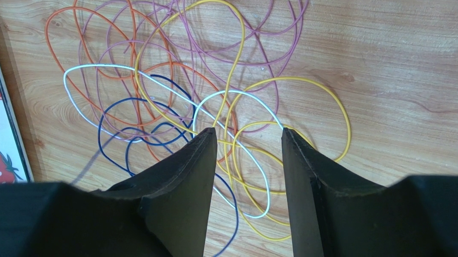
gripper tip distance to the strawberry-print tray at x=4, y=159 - 40.9 cm
